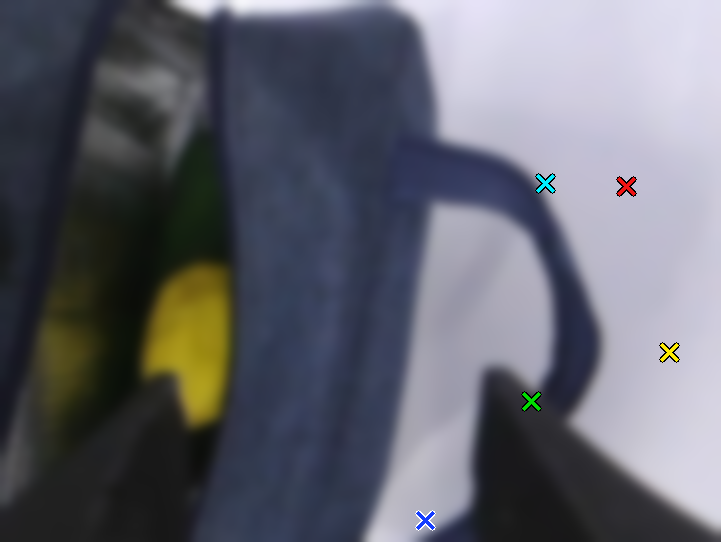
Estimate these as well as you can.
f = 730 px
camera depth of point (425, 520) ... 15 inches.
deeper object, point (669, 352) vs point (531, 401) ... Point (669, 352).
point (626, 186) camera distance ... 14 inches.
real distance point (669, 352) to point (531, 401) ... 10 inches.
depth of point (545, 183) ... 15 inches.
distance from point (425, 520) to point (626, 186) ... 8 inches.
